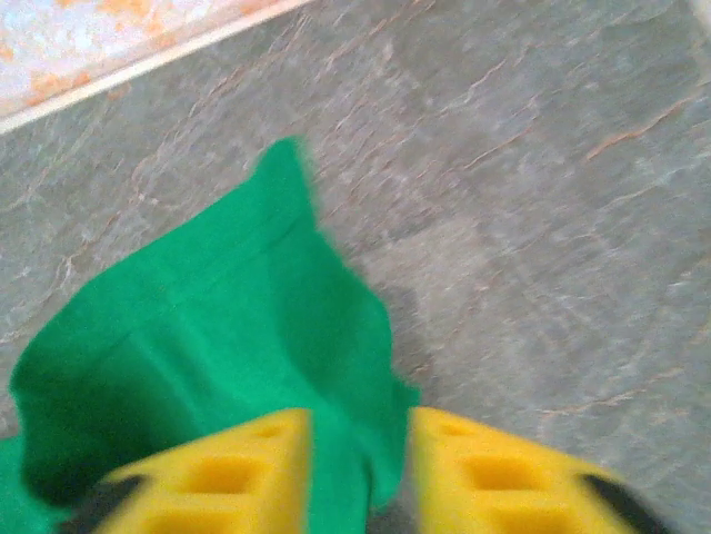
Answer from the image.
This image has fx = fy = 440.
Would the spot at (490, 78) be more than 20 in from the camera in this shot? No
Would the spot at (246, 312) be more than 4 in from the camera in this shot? Yes
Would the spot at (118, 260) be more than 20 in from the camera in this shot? No
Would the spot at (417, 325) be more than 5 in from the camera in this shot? Yes
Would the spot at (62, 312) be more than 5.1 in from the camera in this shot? Yes
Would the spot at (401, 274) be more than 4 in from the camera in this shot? Yes
